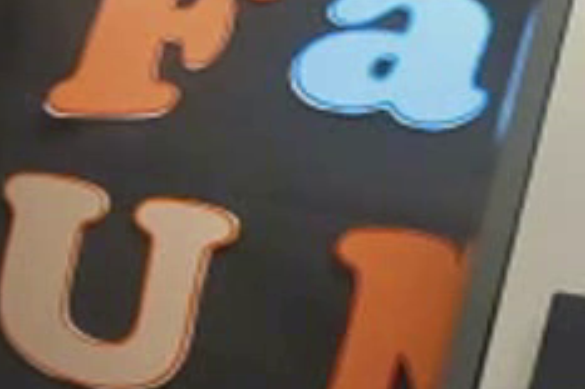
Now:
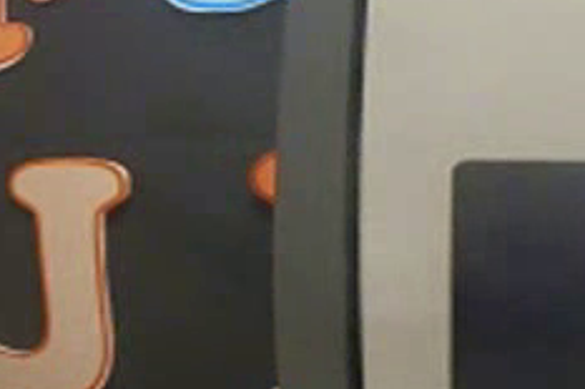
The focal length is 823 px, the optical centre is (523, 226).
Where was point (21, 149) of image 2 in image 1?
[152, 185]
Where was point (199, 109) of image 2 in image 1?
[304, 185]
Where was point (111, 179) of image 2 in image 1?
[224, 225]
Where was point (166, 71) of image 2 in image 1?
[283, 149]
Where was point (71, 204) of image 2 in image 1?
[186, 238]
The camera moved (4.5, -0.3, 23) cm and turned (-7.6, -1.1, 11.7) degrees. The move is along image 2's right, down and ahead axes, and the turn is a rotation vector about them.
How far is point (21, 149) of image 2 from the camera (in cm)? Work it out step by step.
Match in image 1: (152, 185)
Lens distortion: too large to triangulate
Depth ≈ 75.0 cm
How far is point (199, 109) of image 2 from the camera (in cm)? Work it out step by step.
Match in image 1: (304, 185)
Lens distortion: too large to triangulate
Depth ≈ 75.6 cm
